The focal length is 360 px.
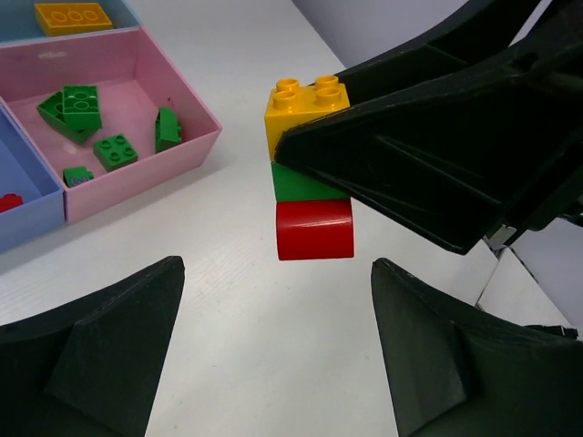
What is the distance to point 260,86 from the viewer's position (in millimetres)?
547

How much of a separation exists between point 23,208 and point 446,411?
305 millimetres

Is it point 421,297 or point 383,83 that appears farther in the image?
point 383,83

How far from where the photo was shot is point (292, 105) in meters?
0.132

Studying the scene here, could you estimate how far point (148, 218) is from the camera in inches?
14.94

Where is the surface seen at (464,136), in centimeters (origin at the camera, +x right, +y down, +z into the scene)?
(5.7, -2.8, 11.4)

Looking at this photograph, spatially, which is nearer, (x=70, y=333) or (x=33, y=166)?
(x=70, y=333)

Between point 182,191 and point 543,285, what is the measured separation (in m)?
0.701

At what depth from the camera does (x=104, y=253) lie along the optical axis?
34.4 centimetres

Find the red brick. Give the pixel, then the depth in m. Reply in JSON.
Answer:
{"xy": [314, 229], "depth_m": 0.140}

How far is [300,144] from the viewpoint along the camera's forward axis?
0.413 ft

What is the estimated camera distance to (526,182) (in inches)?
4.49

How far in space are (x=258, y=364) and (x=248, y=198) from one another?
0.649 feet

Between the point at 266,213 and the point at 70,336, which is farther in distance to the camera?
the point at 266,213

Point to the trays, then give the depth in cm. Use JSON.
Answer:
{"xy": [136, 177], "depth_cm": 34.5}

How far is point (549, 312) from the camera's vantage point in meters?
0.669

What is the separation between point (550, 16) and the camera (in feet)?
0.429

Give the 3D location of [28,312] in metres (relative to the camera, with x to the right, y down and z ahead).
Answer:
(-0.219, 0.075, 0.297)

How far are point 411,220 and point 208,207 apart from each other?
319 millimetres
